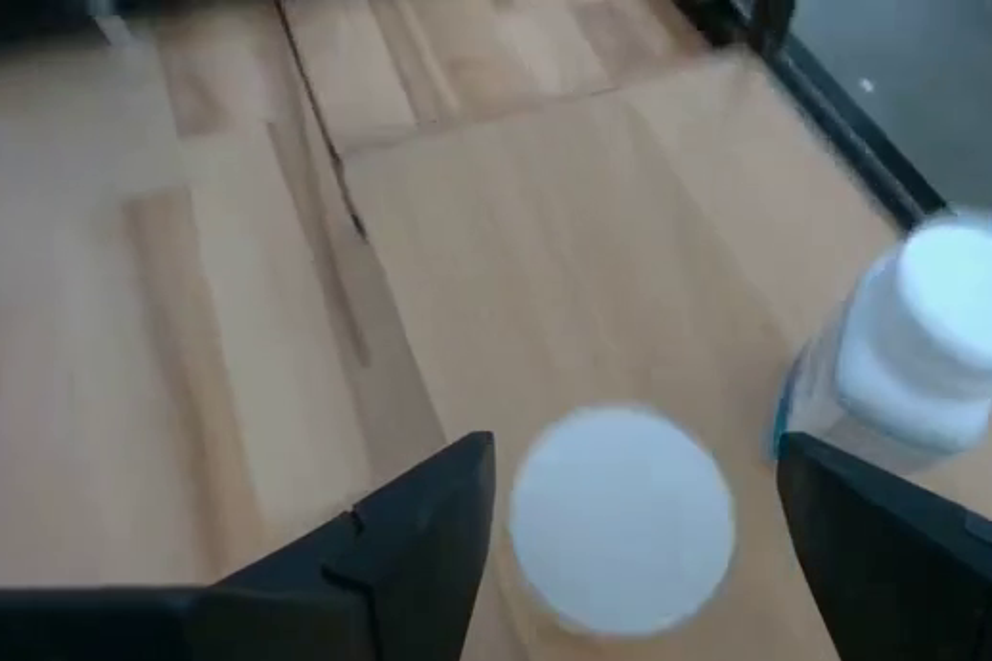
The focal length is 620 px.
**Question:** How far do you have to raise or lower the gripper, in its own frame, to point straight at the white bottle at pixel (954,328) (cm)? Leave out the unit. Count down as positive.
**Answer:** -1.3

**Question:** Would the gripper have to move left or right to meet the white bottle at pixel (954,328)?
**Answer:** right

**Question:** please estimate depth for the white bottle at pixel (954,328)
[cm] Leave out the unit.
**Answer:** 13.2

